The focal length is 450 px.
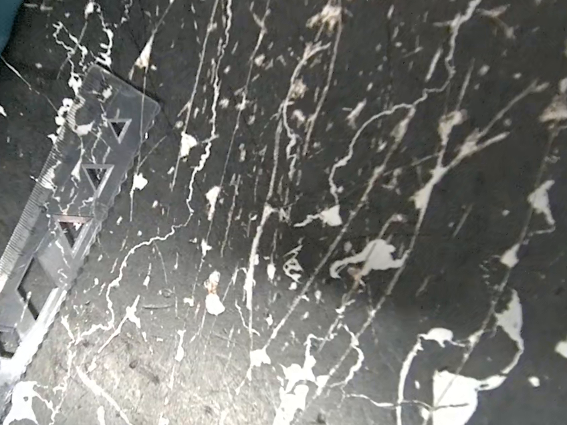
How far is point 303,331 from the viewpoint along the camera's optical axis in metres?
0.160

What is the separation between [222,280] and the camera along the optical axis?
0.525 feet

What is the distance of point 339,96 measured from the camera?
0.503 feet

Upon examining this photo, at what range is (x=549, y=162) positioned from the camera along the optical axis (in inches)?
6.01

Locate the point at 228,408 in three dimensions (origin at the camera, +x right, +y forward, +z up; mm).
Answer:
(-22, 164, -68)

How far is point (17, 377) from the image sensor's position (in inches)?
6.54

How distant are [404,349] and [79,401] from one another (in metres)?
0.124

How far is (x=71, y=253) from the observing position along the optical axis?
16.2 cm

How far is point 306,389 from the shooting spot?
0.162 metres

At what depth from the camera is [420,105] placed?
15.3 centimetres

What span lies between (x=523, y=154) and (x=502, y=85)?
0.020m

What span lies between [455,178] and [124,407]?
140 mm

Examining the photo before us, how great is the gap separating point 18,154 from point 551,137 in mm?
180

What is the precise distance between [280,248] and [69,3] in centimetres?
11.4

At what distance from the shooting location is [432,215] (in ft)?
0.509

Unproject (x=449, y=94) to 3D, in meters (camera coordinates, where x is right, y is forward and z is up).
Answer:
(0.048, 0.152, 0.033)

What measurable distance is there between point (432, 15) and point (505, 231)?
2.57 inches

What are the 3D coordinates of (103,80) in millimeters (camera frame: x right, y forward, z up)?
(-66, 155, 45)
